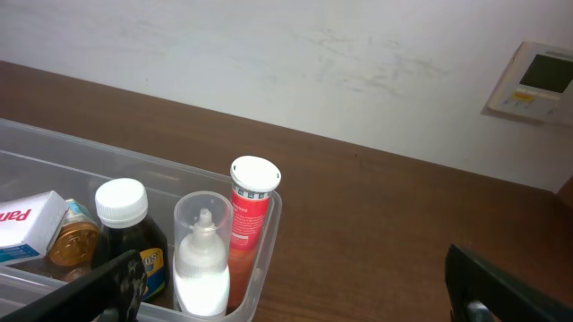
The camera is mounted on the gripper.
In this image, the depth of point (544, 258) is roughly 0.413 metres.
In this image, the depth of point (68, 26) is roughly 0.584 metres.
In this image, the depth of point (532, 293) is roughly 0.062 metres.
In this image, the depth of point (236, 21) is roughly 0.547 metres.
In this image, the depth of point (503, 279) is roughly 0.066 metres.
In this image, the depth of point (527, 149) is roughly 0.590 metres.
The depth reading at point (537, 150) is 0.588 metres.
